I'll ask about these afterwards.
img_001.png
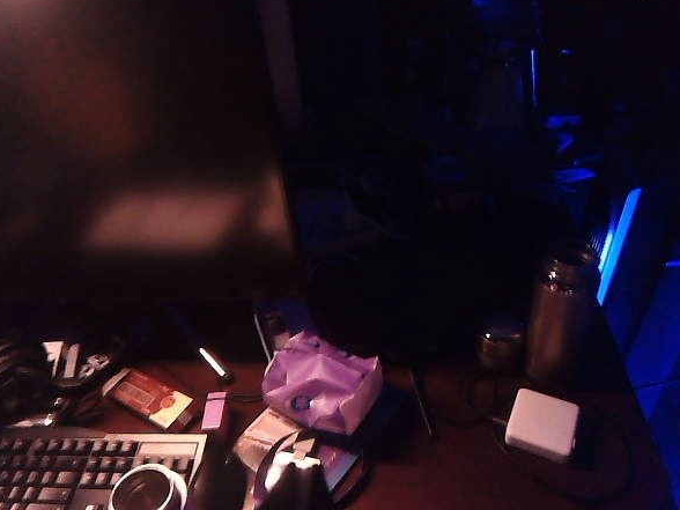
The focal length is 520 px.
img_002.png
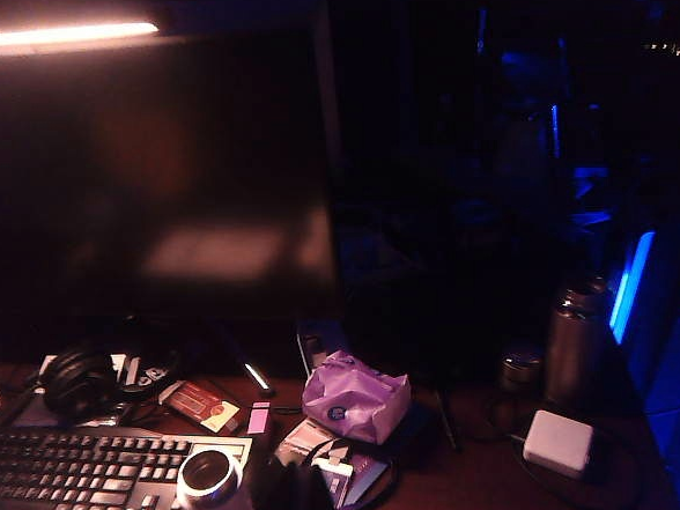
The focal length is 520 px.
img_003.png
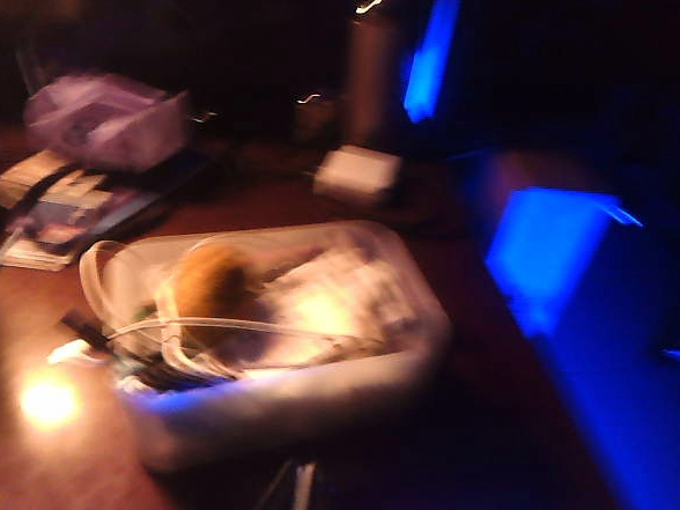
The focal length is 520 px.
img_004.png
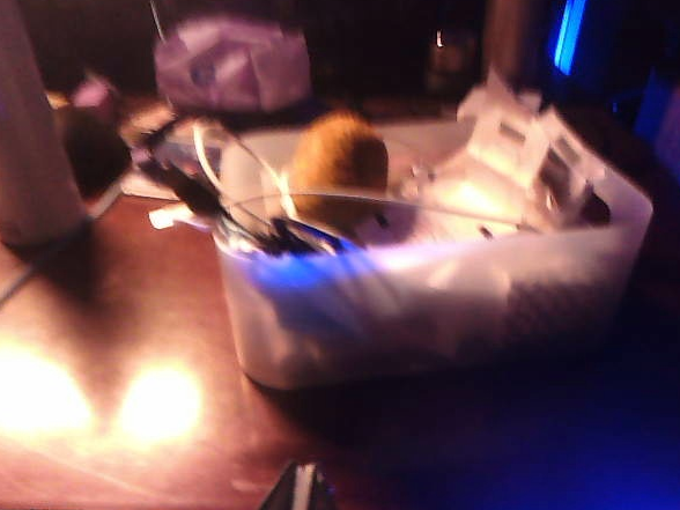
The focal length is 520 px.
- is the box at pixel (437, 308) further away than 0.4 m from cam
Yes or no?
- no
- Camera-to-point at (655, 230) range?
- Estimated at 0.396 m.
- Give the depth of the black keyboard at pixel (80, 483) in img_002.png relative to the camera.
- Estimated at 0.736 m.
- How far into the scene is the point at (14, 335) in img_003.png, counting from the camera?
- 0.440 m.
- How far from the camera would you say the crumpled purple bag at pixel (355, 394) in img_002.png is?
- I'd estimate 0.748 m.
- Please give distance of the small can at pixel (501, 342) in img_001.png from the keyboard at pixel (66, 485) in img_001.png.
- About 0.593 m apart.
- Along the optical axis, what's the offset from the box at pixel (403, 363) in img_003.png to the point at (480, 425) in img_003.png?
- Just about 0.057 m.
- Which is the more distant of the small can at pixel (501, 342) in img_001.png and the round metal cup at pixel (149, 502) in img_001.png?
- That would be the small can.
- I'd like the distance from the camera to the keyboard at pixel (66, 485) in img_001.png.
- 0.656 m.
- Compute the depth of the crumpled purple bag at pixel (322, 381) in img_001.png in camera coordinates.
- I'd say 0.671 m.
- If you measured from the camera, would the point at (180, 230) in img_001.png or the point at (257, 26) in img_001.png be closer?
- It looks like the point at (257, 26) in img_001.png is nearer.
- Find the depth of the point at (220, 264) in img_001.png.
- 0.704 m from the camera.
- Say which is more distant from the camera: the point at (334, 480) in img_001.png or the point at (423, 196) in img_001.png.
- That's the point at (423, 196) in img_001.png.
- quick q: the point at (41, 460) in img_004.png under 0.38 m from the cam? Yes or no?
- yes
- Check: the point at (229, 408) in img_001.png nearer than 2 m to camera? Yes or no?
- yes
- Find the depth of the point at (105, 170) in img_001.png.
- Estimated at 0.630 m.
